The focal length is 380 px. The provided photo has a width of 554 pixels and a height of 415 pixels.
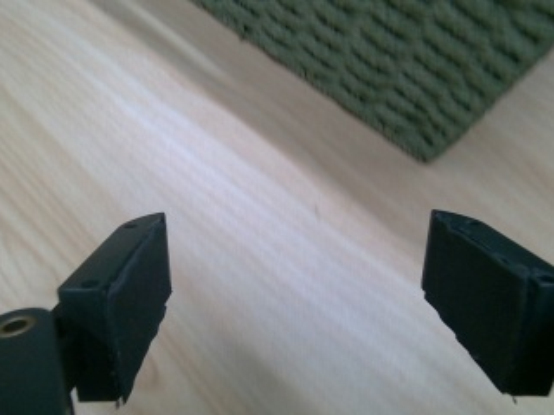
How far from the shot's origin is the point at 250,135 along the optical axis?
0.196 meters

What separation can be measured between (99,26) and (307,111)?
4.93 inches

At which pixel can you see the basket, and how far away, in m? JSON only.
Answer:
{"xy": [421, 59], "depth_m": 0.181}

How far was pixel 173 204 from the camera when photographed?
167mm

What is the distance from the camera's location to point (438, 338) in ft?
0.565

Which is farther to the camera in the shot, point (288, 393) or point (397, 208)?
point (397, 208)

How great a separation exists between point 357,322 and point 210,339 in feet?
0.211

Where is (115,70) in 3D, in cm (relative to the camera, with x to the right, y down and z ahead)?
(-8.5, -7.2, 19.4)

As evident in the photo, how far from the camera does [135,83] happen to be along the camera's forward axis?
0.634 ft

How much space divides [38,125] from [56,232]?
0.055 meters

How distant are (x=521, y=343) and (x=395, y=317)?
4.16 inches

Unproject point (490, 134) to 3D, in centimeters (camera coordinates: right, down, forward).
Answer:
(14.0, -4.8, 24.9)

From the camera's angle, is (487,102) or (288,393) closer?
(288,393)

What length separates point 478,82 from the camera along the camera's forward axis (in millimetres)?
175

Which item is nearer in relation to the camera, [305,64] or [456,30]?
[456,30]

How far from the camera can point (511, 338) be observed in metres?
0.071

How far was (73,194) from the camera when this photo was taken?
15.7 centimetres

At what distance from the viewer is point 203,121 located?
192 mm
